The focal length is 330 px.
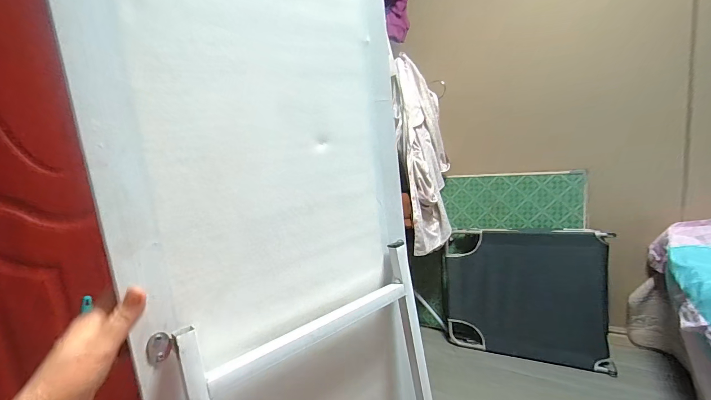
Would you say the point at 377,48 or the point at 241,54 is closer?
the point at 241,54

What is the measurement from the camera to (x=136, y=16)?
1.004 feet

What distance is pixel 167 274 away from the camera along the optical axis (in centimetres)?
33.3

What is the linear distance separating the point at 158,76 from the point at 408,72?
128.8cm

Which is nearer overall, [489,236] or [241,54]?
[241,54]

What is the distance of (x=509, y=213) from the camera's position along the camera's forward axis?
156.3 cm

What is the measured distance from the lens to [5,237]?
98.0 centimetres

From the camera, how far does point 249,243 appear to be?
0.386 m

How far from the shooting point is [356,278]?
48.5 centimetres

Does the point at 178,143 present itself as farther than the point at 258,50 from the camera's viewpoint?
No

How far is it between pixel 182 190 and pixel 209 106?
0.305 ft

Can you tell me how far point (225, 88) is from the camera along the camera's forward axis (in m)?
0.359

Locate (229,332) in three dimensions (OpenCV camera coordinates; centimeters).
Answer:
(-14.1, 14.8, 37.2)

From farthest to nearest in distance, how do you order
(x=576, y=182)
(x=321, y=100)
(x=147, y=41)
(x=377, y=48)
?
(x=576, y=182) > (x=377, y=48) > (x=321, y=100) > (x=147, y=41)

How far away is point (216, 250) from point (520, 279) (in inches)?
57.30

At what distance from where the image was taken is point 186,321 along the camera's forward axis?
34.3 centimetres

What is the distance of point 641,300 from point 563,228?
48.5cm

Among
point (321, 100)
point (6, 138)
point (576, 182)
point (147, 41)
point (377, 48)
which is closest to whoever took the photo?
point (147, 41)

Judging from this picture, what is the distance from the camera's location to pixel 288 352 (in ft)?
1.282

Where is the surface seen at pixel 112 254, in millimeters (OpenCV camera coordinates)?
(-220, 50, 300)

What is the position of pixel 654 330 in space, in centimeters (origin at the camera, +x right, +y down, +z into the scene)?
(124.5, 54.5, 137.8)

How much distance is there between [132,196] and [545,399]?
5.319ft

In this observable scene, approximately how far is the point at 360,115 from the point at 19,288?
119.2 cm
